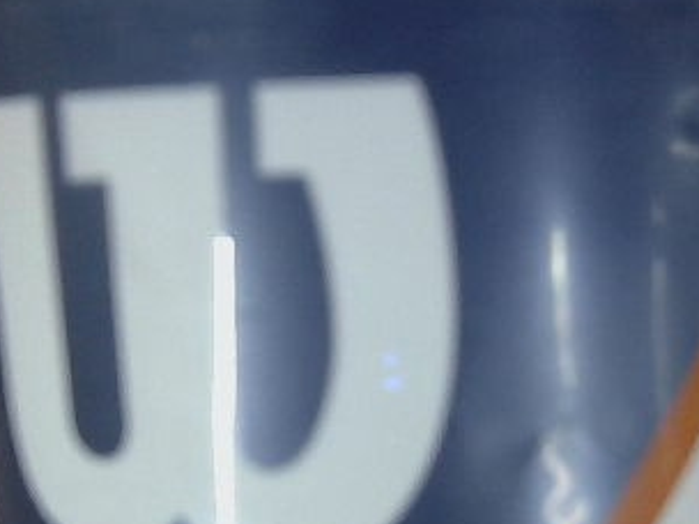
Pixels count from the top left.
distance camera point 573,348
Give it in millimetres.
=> I'd estimate 78 millimetres.
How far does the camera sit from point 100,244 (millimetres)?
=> Somewhere near 78 millimetres.
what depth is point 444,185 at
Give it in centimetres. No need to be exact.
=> Approximately 8 centimetres.
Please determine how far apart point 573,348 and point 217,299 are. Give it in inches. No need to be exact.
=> Best guess: 1 inch.
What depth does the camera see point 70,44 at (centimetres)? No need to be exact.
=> About 8 centimetres.
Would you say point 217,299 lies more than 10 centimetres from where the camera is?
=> no
